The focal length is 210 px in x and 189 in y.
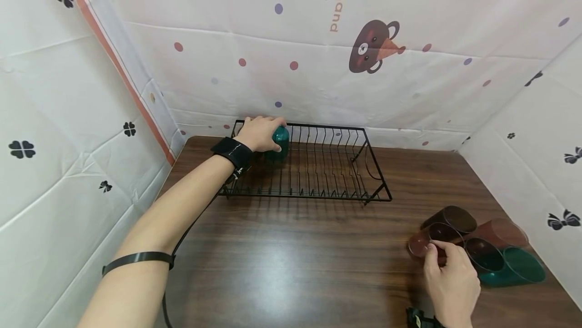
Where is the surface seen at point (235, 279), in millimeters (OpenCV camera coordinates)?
(-115, 273, 441)

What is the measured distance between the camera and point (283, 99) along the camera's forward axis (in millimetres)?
583

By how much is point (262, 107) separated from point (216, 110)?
5.75 inches

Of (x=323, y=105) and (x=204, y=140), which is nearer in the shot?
(x=323, y=105)

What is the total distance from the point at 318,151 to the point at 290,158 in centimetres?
9.8

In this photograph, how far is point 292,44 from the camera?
455 millimetres

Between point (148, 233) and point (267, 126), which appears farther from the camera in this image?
point (267, 126)

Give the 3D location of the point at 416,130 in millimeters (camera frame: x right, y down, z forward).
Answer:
(420, -119, 701)

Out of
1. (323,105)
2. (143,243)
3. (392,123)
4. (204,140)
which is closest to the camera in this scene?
(143,243)

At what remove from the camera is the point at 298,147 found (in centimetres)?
66.8

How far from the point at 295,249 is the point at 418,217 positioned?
13.91 inches

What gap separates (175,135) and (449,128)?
2.978ft

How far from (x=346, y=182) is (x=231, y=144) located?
36.4cm

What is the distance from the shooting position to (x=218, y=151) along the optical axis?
1.330 feet

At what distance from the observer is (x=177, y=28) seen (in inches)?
17.36

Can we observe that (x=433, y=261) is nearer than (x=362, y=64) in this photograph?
Yes

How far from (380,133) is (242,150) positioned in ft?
1.65

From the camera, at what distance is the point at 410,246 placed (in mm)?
509

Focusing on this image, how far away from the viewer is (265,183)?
0.60 meters

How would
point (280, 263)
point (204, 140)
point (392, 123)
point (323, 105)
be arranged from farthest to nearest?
point (204, 140), point (392, 123), point (323, 105), point (280, 263)

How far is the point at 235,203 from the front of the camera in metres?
0.57

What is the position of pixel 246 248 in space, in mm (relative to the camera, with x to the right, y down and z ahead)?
(-100, 220, 485)

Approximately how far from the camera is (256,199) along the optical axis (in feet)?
1.92
